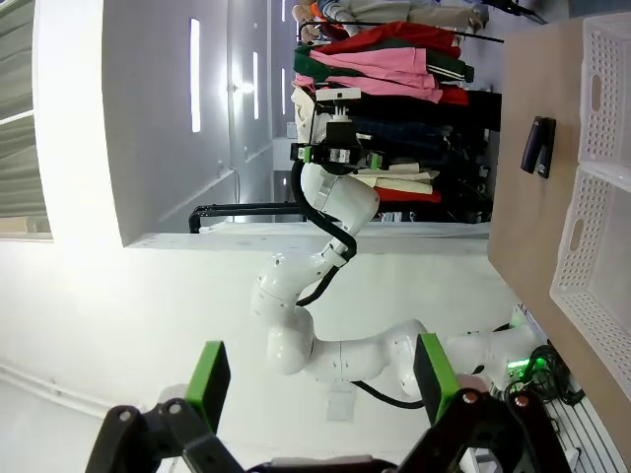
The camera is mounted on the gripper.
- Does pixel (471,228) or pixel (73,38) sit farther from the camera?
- Pixel (471,228)
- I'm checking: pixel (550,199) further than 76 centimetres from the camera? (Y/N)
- N
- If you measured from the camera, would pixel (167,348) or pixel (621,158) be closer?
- Pixel (621,158)
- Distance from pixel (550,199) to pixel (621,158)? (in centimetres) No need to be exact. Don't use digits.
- Twenty-two centimetres
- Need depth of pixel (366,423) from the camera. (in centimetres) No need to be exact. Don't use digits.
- Two hundred twenty-one centimetres
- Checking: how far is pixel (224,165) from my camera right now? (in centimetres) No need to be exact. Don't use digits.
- Three hundred ninety-six centimetres
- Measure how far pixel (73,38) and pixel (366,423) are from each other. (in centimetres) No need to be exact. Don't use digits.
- Three hundred ten centimetres
